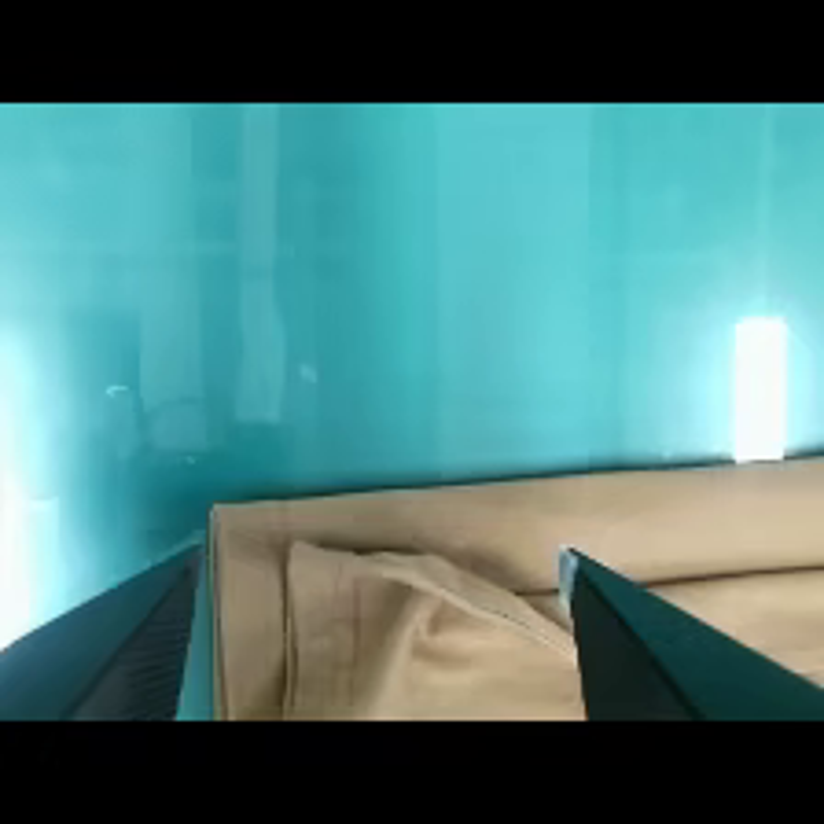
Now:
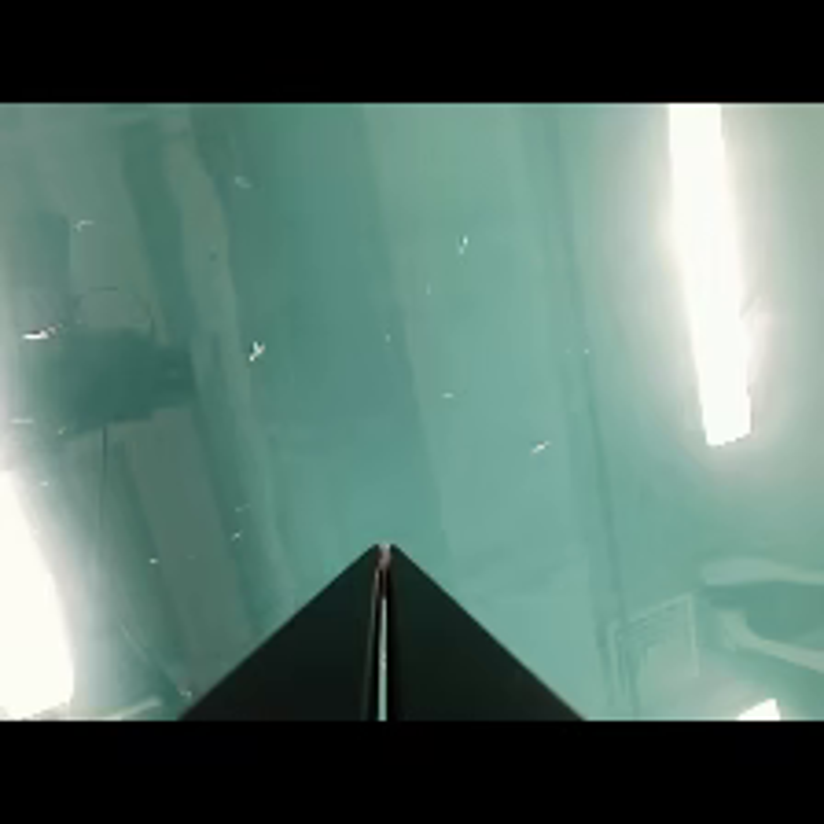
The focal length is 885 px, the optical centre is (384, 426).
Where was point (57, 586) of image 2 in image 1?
out of view
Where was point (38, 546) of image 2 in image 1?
out of view
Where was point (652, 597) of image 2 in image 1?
out of view
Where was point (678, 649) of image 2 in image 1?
out of view
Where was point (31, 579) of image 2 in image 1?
out of view
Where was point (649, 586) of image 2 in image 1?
out of view
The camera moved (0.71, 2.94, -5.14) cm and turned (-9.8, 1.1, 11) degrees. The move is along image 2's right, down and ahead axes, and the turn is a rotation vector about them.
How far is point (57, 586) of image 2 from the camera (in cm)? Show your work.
Same point in image 1: out of view, so can't triangulate
Estimated depth ≈ 33.5 cm
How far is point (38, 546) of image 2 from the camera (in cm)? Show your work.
Same point in image 1: out of view, so can't triangulate
Estimated depth ≈ 32.9 cm
